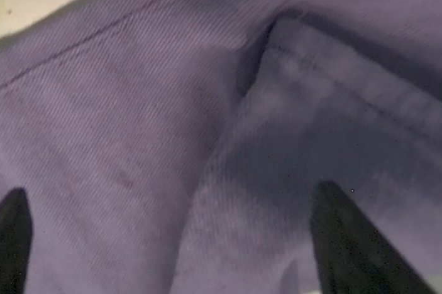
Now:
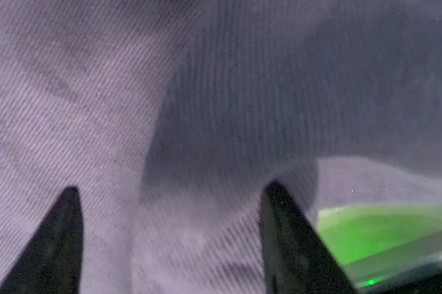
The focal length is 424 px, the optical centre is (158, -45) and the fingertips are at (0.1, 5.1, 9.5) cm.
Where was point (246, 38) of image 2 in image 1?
[256, 143]
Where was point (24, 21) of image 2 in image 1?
[99, 126]
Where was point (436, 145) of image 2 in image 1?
[392, 225]
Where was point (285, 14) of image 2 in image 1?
[282, 127]
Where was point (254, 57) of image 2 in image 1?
[262, 158]
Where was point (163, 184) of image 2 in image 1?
[195, 259]
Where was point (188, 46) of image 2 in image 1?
[215, 148]
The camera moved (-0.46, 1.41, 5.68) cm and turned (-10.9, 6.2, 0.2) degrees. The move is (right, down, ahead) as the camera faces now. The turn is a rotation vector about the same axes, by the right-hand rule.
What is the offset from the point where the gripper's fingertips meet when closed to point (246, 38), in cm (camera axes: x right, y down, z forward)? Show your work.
In image 1: (256, 143)
Lens distortion: small
Without the rotation = (256, 143) rotated by (10.9, -6.2, -0.2) degrees = (205, 50)
Disparity in x = 205 - 246 = -41 px
Pixels from centre = 205 - 158 = 47 px
Depth = (focal length * move right - pixels from centre * move ahead) / disparity = (424 * (-0.46) - 47 * 5.68) / (-41) = (-195.04 - 266.96) / (-41) = -462 / (-41) = 11.3 cm
Right of the camera = (x - centre x) * depth / focal length = (246 - 158) * 11.3 / 424 = 2.3 cm
Down from the camera = (y - centre y) * depth / focal length = (38 - (-45)) * 11.3 / 424 = 2.2 cm
From the fingertips = (right, down, depth) - fingertips = (2.3, 2.2, 11.3) - (0.1, 5.1, 9.5) = (2.2, -2.9, 1.8) cm
Between the fingers? no
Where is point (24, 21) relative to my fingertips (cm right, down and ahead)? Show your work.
In image 1: (99, 126)
Lens distortion: small
Without the rotation = (99, 126) rotated by (10.9, -6.2, -0.2) degrees = (56, 41)
Disparity in x = 56 - 24 = 32 px
Pixels from centre = 56 - 158 = -102 px
Depth = (focal length * move right - pixels from centre * move ahead) / disparity = (424 * (-0.46) - (-102) * 5.68) / 32 = (-195.04 - (-579.36)) / 32 = 384.32 / 32 = 12.0 cm
Right of the camera = (x - centre x) * depth / focal length = (24 - 158) * 12.0 / 424 = -3.8 cm
Down from the camera = (y - centre y) * depth / focal length = (21 - (-45)) * 12.0 / 424 = 1.9 cm
From the fingertips = (right, down, depth) - fingertips = (-3.8, 1.9, 12.0) - (0.1, 5.1, 9.5) = (-3.9, -3.2, 2.5) cm
Between the fingers? no
